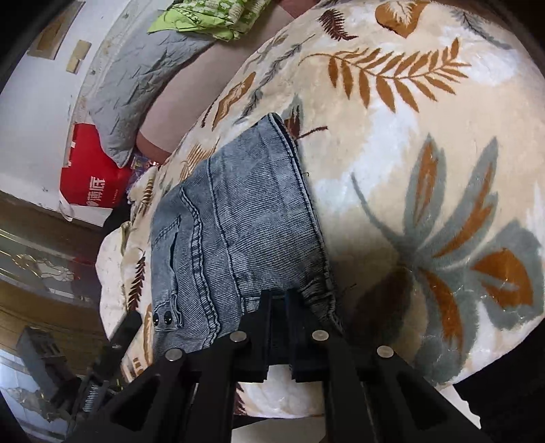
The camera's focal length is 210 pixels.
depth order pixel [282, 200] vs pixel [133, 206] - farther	pixel [133, 206]
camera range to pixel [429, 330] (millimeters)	81
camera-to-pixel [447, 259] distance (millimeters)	83
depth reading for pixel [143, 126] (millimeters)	555
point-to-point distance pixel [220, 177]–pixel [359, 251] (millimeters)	120
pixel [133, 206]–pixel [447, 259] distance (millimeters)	968
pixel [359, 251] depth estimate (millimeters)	119
